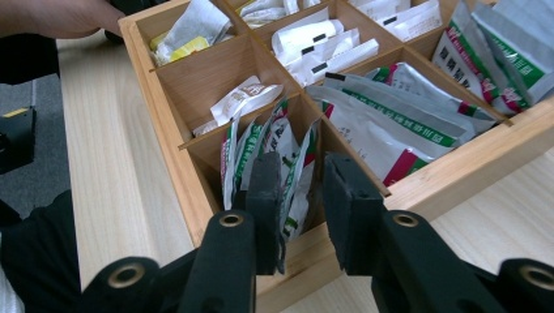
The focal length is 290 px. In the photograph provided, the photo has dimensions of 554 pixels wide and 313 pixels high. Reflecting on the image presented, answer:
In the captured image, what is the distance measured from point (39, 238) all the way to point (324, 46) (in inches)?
11.40

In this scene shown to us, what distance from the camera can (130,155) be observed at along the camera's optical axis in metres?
0.24

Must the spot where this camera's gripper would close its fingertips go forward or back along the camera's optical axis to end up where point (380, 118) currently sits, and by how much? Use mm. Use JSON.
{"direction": "forward", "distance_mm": 26}

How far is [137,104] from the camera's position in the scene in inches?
10.74

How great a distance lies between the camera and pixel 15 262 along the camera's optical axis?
9.37 inches

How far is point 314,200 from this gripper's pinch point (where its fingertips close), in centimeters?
5.5

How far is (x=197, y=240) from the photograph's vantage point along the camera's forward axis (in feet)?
0.35

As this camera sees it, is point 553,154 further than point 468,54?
Yes

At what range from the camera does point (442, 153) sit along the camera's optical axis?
0.422ft

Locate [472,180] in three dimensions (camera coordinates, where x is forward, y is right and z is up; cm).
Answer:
(13.5, 9.4, -1.2)

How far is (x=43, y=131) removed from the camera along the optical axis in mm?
1160

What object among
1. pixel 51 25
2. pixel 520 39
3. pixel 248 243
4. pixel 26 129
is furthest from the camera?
pixel 26 129

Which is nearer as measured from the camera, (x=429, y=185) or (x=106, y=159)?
(x=429, y=185)

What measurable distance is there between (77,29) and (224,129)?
0.24m

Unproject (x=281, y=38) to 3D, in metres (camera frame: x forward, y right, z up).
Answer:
(0.199, 0.004, 0.083)

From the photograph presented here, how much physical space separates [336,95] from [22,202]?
4.084 ft

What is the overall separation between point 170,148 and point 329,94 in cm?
8.8

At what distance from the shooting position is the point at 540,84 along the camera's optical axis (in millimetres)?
135

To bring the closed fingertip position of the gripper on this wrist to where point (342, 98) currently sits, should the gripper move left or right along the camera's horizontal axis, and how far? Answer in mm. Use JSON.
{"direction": "right", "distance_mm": 26}

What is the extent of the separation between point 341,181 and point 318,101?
86mm

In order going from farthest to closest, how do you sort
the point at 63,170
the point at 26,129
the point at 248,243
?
the point at 26,129 → the point at 63,170 → the point at 248,243

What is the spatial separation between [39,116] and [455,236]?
1.55 metres

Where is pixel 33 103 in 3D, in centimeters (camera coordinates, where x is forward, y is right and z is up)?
(126.1, -108.8, 23.5)

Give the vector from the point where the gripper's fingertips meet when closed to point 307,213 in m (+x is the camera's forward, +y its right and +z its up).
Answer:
(0.046, 0.009, -0.025)

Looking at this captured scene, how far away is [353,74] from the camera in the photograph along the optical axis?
0.486ft

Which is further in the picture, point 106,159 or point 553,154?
point 106,159

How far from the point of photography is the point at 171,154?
0.14 metres
